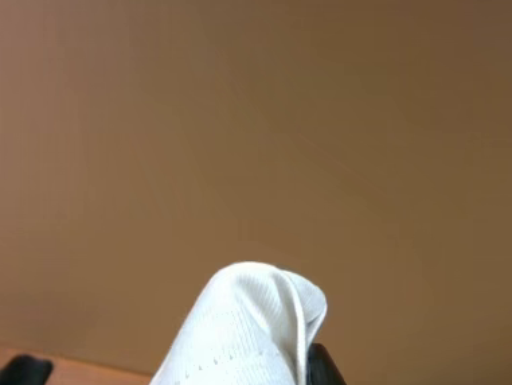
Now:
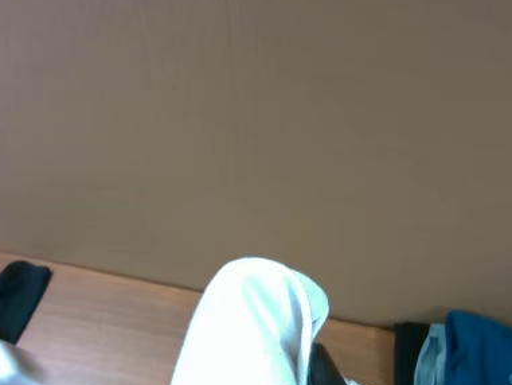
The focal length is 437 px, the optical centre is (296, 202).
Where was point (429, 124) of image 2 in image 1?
[387, 235]
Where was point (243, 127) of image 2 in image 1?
[245, 235]
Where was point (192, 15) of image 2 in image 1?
[215, 155]
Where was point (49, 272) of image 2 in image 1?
[50, 366]
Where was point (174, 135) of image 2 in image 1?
[188, 240]
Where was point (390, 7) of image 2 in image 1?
[354, 155]
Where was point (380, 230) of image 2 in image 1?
[354, 322]
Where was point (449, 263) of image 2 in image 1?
[412, 351]
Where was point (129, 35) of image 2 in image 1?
[165, 166]
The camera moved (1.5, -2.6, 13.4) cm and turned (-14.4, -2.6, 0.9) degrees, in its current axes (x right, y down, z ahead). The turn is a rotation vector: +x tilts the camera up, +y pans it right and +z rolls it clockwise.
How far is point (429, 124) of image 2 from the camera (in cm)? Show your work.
In image 1: (387, 235)
Lens distortion: small
Without the rotation = (387, 235) rotated by (14.4, 2.6, -0.9) degrees = (409, 122)
Parallax in x = 409 - 429 = -20 px
Pixels from centre = 409 - 296 = 113 px
Depth = (focal length × move right - pixels from centre × move ahead) / parallax = (437 × 1.5 - 113 × 13.4) / (-20) = (655.5 - 1514.2) / (-20) = -858.7 / (-20) = 42.9 cm
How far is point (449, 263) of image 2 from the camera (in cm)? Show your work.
In image 1: (412, 351)
Lens distortion: small
Without the rotation = (412, 351) rotated by (14.4, 2.6, -0.9) degrees = (429, 235)
Parallax in y = 235 - 263 = -28 px
Pixels from centre = 235 - 202 = 33 px
Depth = (focal length × move down - pixels from centre × move ahead) / parallax = (437 × (-2.6) - 33 × 13.4) / (-28) = (-1136.2 - 442.2) / (-28) = -1578.4 / (-28) = 56.4 cm
